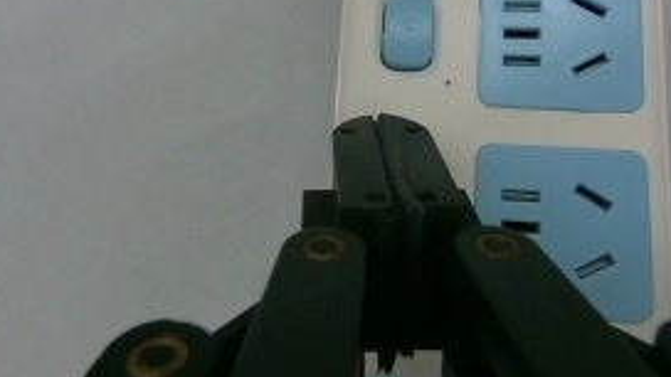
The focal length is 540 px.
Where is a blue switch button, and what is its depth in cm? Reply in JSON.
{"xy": [408, 33], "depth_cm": 12.0}
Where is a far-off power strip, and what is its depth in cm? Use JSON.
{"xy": [502, 28], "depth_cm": 11.9}
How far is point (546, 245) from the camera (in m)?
0.108
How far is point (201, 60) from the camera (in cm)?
16.1
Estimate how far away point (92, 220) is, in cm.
15.5
